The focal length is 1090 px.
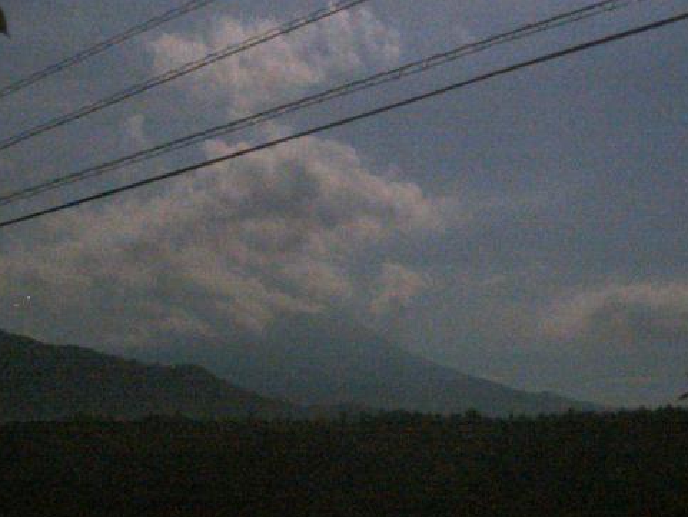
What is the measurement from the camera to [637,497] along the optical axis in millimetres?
42341

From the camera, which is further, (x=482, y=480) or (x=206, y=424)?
(x=206, y=424)

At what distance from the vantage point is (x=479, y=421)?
185 feet

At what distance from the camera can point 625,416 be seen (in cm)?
5206

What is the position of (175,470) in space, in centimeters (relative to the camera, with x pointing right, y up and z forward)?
(-805, -1009, 5175)

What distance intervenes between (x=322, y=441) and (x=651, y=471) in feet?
52.7

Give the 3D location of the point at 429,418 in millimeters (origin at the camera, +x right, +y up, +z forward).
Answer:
(4596, -8589, 58668)

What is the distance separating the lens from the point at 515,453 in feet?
163

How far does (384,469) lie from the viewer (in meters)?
49.4

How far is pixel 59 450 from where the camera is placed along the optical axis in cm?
5844

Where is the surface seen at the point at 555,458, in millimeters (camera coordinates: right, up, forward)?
(9279, -8785, 48159)

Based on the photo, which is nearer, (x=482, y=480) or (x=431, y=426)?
(x=482, y=480)

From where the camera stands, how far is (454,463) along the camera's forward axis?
49.7m

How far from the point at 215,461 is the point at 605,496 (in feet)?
61.3

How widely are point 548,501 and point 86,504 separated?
19.9 metres

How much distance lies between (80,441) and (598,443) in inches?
1093

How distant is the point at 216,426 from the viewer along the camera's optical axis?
2372 inches

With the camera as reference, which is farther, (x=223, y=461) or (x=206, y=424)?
(x=206, y=424)

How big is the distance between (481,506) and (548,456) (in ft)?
19.7

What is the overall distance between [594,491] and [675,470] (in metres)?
3.29

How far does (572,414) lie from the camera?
5336 cm
